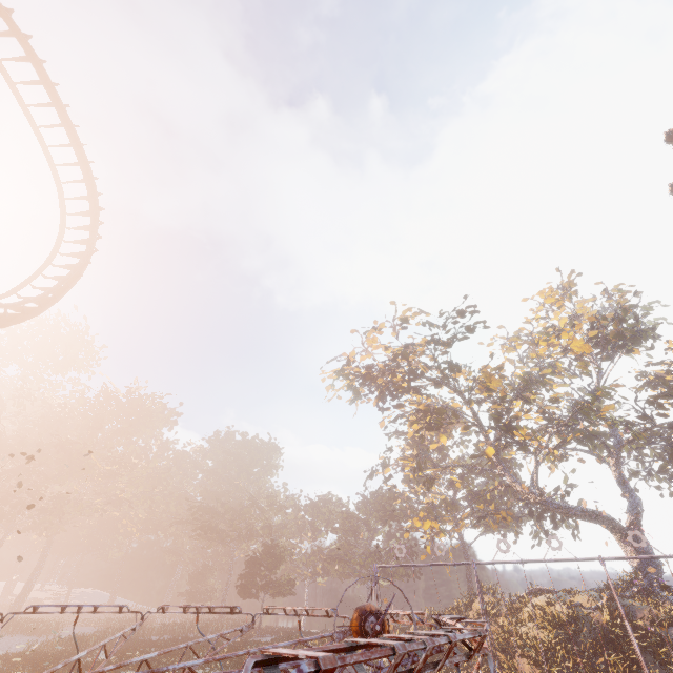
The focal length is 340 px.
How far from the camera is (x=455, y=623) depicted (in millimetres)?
2828

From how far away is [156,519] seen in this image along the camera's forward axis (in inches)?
2653

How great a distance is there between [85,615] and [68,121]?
7701cm

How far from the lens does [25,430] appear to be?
48.6 metres

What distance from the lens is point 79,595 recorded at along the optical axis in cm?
7869

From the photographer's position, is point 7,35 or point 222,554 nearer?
point 7,35

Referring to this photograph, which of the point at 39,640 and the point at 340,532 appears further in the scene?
the point at 340,532

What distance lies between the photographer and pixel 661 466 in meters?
40.4

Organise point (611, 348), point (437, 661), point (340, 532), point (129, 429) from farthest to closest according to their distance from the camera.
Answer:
point (129, 429), point (340, 532), point (611, 348), point (437, 661)

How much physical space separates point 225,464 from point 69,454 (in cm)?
2169

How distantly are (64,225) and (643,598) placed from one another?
42.4m

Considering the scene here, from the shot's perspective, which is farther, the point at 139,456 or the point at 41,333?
the point at 139,456

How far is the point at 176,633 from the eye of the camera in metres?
35.8

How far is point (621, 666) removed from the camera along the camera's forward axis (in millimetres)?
18109

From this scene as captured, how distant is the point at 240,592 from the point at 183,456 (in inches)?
1605

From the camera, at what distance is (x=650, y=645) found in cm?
1855

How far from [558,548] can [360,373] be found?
19.6 metres

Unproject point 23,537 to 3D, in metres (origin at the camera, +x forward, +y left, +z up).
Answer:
(64.00, 59.50, -38.30)

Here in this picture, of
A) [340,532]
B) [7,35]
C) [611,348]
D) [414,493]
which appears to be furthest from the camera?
[340,532]

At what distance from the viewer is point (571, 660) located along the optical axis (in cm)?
1866

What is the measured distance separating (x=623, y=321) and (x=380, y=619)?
134 ft

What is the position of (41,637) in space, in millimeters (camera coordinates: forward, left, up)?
(35875, 31447, -32119)

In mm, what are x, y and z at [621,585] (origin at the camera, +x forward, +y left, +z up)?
(25766, -21861, -19042)
